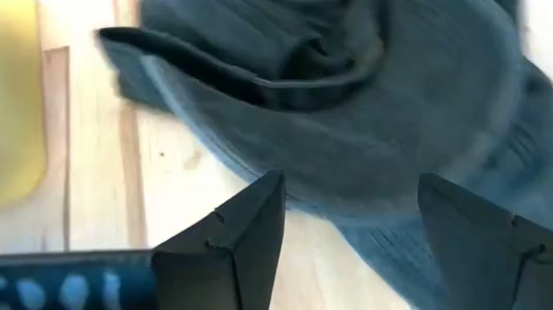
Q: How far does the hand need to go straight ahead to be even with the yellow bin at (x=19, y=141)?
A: About 0.078 metres, forward only.
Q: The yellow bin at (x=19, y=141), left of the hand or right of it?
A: Left, as far as I can tell.
